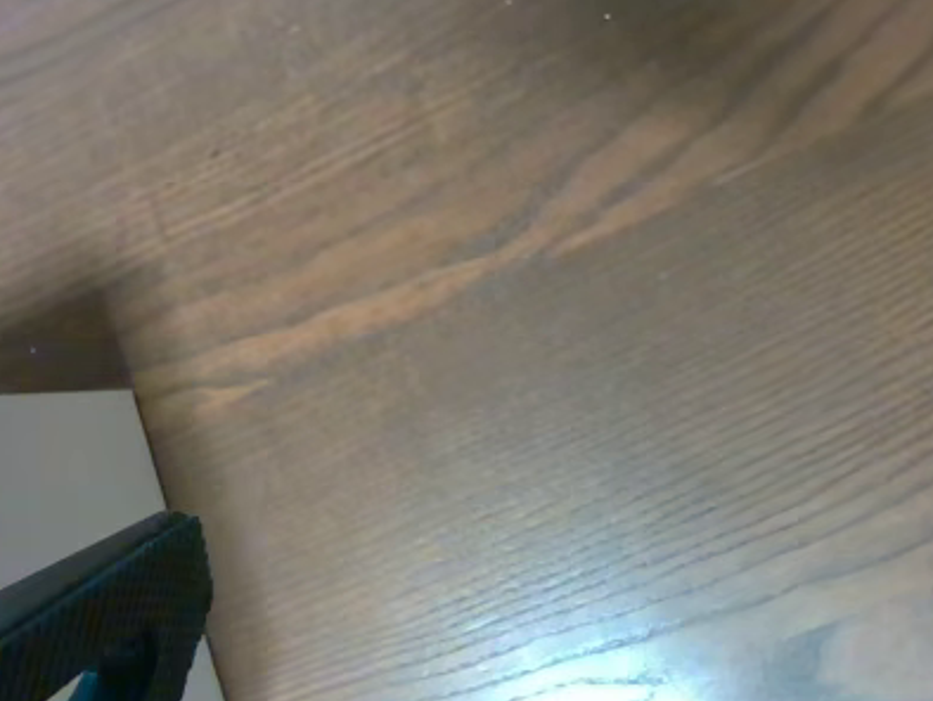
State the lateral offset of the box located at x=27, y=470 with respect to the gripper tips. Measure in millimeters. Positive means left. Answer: 204
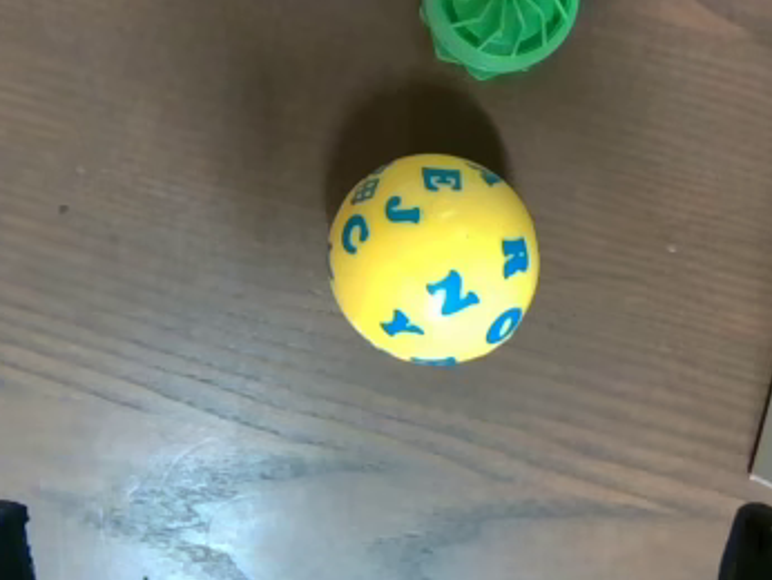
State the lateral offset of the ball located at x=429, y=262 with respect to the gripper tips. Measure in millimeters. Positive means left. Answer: -18
